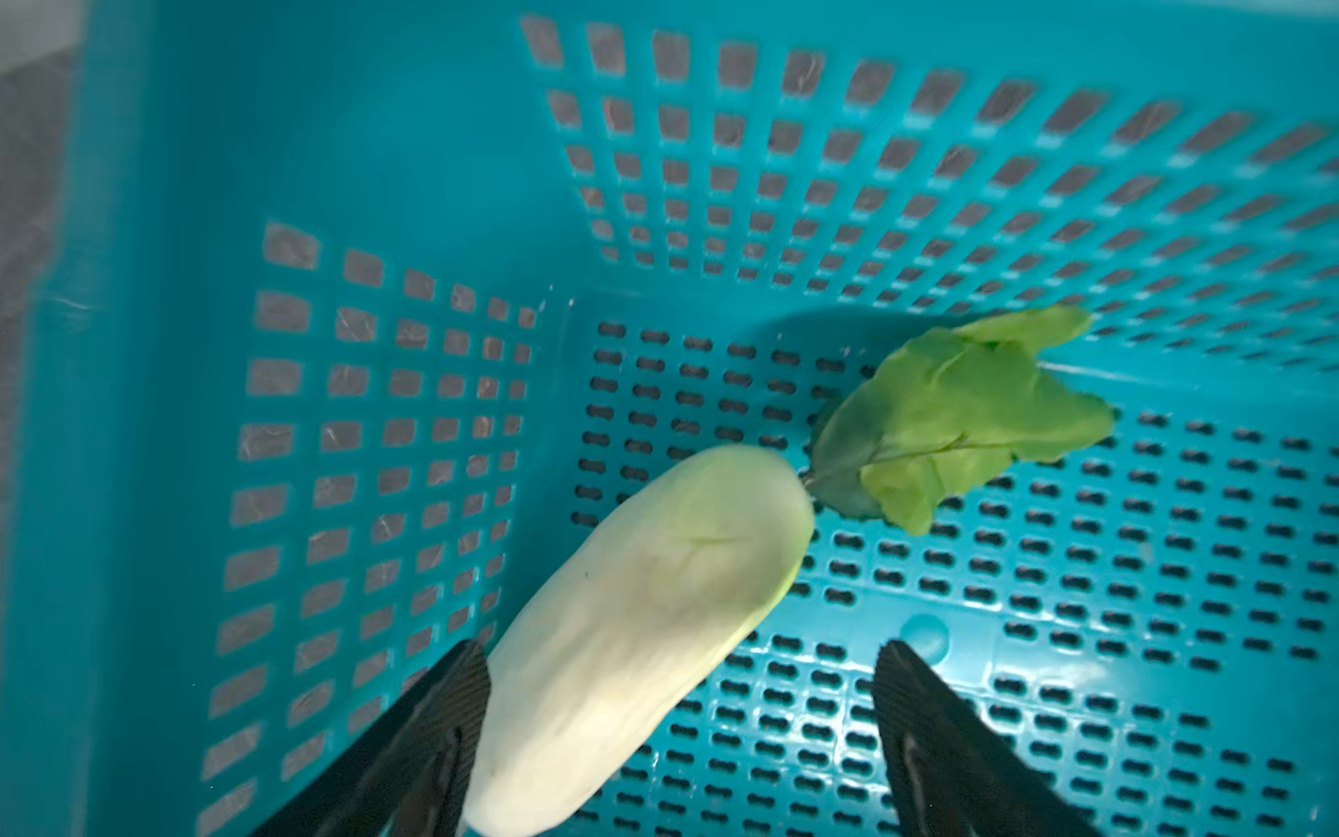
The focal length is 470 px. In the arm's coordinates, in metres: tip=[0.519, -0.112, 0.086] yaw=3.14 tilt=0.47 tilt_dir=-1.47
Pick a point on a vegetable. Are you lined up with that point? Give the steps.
Vegetable: pixel (685, 568)
Where the gripper would land: (678, 622)
Offset right in the image ~ 0.002 m
Offset up in the image ~ 0.012 m
Image right, in the arm's axes = (cos(yaw), sin(yaw)) = (cos(3.14), sin(3.14)) = (-1.000, 0.002)
Image up, in the arm's axes = (-sin(yaw), cos(yaw)) = (-0.002, -1.000)
Move = offset right * image right + offset up * image up = 0.002 * (-1.000, 0.002) + 0.012 * (-0.002, -1.000) = (-0.002, -0.012) m
New position = tip + move = (0.519, -0.112) + (-0.002, -0.012) = (0.517, -0.124) m
Length of the move = sqrt((-0.002)**2 + (-0.012)**2) = 0.012 m
Lined up (within 0.02 m)? 0.012 < 0.02, so yes
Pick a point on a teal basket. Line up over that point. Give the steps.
Teal basket: pixel (467, 257)
Where the gripper would land: (678, 622)
Offset right in the image ~ -0.053 m
Offset up in the image ~ 0.086 m
Image right, in the arm's axes = (cos(yaw), sin(yaw)) = (cos(3.14), sin(3.14)) = (-1.000, 0.002)
Image up, in the arm's axes = (-sin(yaw), cos(yaw)) = (-0.002, -1.000)
Move = offset right * image right + offset up * image up = -0.053 * (-1.000, 0.002) + 0.086 * (-0.002, -1.000) = (0.053, -0.086) m
New position = tip + move = (0.519, -0.112) + (0.053, -0.086) = (0.572, -0.198) m
Length of the move = sqrt(0.053**2 + (-0.086)**2) = 0.101 m
Lined up already (within 0.02 m)? 0.101 >= 0.02, so no
